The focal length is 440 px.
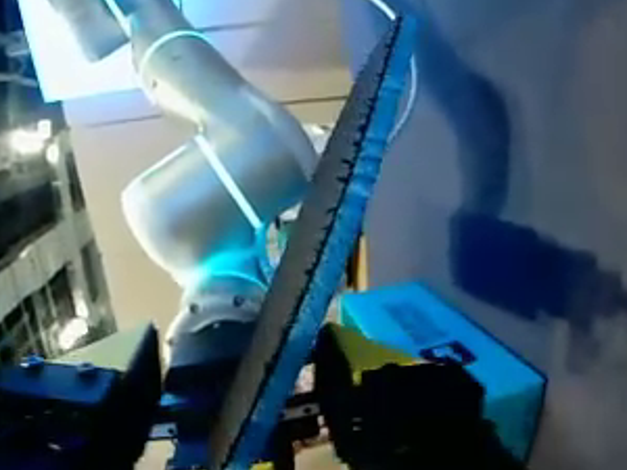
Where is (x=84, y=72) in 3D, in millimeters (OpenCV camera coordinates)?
(-907, -635, 1505)

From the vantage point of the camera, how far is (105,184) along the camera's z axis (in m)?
2.210

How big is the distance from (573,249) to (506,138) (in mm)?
146

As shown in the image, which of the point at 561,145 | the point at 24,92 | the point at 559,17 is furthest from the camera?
the point at 24,92

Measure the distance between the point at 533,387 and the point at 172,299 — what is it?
2442mm

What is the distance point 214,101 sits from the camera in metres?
0.390

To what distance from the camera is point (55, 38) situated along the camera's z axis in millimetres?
1380

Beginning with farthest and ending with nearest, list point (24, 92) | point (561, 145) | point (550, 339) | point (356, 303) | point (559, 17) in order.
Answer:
1. point (24, 92)
2. point (356, 303)
3. point (550, 339)
4. point (561, 145)
5. point (559, 17)

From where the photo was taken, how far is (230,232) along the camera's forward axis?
0.380 meters

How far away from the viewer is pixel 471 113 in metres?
0.500

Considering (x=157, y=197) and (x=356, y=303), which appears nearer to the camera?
(x=157, y=197)

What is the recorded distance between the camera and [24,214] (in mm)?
4619

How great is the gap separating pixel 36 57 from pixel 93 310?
206.86 inches

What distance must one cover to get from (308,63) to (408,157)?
157.6cm

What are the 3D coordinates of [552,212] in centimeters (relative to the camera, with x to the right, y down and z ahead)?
(23.2, -1.2, 38.3)

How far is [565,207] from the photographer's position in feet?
1.194

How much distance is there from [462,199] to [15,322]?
5488 mm

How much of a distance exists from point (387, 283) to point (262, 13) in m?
1.616

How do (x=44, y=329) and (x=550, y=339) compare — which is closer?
(x=550, y=339)

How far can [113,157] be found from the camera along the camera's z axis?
2151 millimetres

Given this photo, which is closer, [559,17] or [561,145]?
[559,17]

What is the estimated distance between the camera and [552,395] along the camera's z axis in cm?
39.2

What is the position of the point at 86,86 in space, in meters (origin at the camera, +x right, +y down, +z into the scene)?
(-0.912, -0.585, 1.544)
